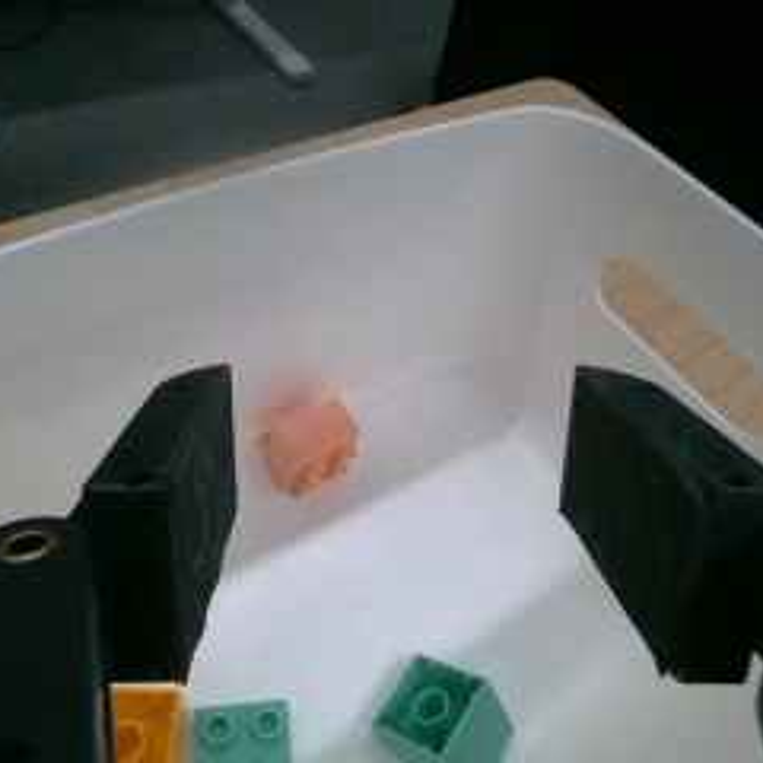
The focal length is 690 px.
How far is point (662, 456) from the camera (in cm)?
7.8
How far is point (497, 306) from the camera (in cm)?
30.4
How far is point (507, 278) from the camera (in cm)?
29.2
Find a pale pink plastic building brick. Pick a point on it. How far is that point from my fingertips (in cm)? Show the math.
Where the fingertips would meet: at (393, 428), depth ≈ 11.4 cm
Pale pink plastic building brick: at (313, 437), depth ≈ 27.8 cm
Ahead = object depth - fingertip depth = 27.8 - 11.4 = 16.4 cm
Right of the fingertips ≈ -1.8 cm
Down from the fingertips ≈ 1.4 cm
Total distance = √(ahead² + right² + down²) = √(16.4² + (-1.8)² + 1.4²) = 16.6 cm
